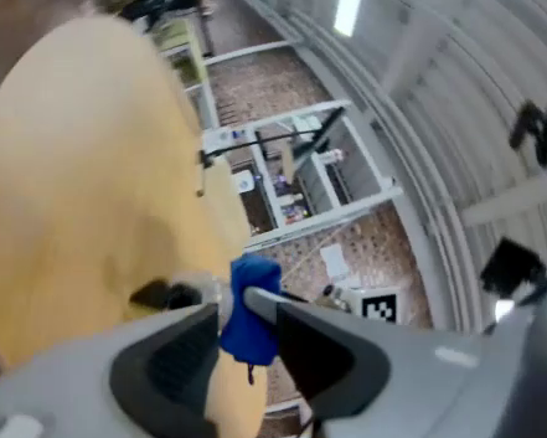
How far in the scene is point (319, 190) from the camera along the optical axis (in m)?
1.52

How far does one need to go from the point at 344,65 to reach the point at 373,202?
6.774 feet

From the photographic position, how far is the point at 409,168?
1.79 metres

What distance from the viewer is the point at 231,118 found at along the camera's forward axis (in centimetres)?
221.4

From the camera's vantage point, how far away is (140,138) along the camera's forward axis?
0.668 feet

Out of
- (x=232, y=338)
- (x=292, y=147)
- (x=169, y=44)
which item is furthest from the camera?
(x=169, y=44)

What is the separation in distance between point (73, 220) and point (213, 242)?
363 mm

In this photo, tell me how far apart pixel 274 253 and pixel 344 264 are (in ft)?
2.25

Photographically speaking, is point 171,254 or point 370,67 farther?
point 370,67

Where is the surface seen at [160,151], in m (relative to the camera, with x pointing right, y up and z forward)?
(-0.186, 0.113, 0.264)

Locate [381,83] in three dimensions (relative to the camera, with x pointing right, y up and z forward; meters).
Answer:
(1.252, 1.463, 1.695)

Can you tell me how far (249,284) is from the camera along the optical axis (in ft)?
0.70

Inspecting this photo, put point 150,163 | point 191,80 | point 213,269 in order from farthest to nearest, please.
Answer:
point 191,80 > point 213,269 > point 150,163

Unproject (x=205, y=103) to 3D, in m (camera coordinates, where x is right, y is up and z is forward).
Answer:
(-0.682, 1.222, 1.671)

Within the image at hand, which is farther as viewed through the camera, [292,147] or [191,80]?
[191,80]

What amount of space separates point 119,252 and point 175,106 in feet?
1.44

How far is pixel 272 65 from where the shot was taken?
2507 millimetres

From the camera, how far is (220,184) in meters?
0.44

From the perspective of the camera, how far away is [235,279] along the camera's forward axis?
21.1cm

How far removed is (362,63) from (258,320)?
3.13m

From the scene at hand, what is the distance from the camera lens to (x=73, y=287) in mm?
75

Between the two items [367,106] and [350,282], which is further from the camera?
[367,106]

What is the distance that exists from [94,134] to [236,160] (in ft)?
6.60
